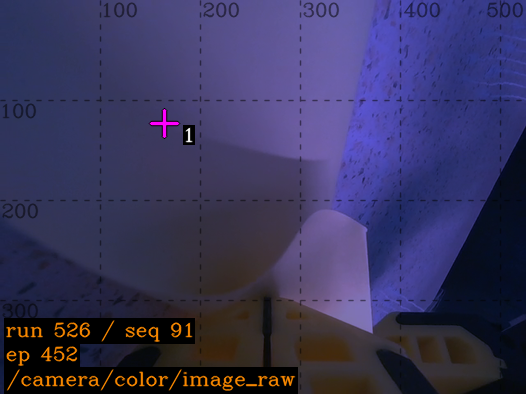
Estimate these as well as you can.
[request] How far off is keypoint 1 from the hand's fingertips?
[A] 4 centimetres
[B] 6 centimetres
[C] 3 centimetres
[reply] B
